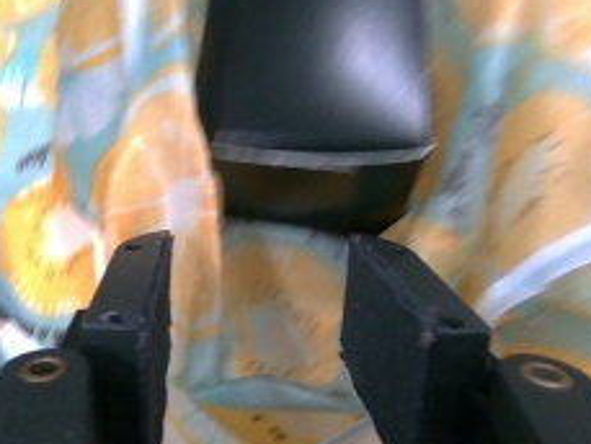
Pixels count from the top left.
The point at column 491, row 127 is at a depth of 15.3 centimetres.
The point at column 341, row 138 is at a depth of 12.5 centimetres.
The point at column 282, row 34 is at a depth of 13.1 centimetres.
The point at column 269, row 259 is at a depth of 14.3 centimetres.
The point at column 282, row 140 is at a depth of 12.4 centimetres.
